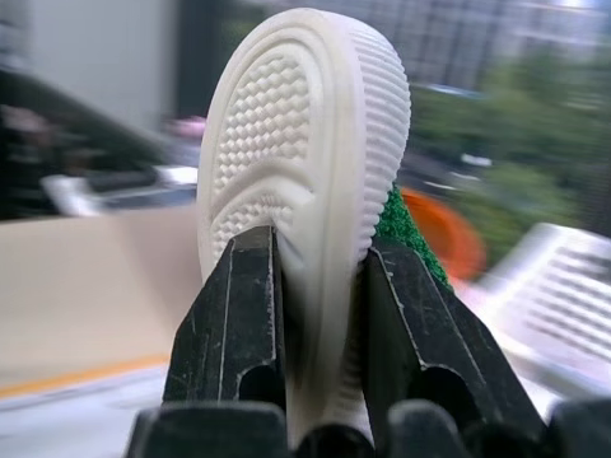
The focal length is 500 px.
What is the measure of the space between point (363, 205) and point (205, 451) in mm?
43

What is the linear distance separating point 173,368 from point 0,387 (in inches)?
14.06

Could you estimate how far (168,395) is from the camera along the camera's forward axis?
6.3cm

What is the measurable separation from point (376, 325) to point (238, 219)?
4.1 cm

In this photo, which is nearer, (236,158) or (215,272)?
(215,272)

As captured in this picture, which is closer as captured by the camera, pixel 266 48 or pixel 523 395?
pixel 523 395

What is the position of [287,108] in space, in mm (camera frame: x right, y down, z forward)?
(-3, -22, 93)

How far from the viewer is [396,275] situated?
0.074 meters

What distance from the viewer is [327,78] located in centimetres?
8.5

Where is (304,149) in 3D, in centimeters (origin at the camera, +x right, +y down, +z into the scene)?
(0.0, -1.4, 8.6)

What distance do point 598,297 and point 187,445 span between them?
0.582m

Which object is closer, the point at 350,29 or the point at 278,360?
the point at 278,360

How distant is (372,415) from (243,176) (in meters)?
0.053

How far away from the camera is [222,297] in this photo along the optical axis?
2.74 inches

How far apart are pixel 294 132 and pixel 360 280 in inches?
1.11

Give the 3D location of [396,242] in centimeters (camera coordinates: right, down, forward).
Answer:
(1.5, 0.2, 8.4)

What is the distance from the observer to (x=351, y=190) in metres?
0.079

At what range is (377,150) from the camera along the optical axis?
8.2cm

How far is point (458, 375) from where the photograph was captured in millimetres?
65

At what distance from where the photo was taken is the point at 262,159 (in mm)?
98

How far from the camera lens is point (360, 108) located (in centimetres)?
8.1
